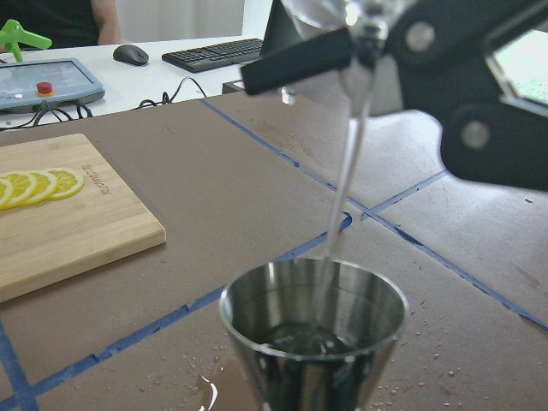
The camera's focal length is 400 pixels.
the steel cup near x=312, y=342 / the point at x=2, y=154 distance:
44.9 cm
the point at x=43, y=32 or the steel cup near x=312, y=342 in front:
the steel cup near x=312, y=342
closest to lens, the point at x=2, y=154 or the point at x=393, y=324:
the point at x=393, y=324
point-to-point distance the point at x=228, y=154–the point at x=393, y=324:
42.3 cm
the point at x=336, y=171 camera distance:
57.9 cm
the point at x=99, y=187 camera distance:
44.3 cm
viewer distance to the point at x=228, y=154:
57.8 cm
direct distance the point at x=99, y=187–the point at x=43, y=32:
125.9 cm
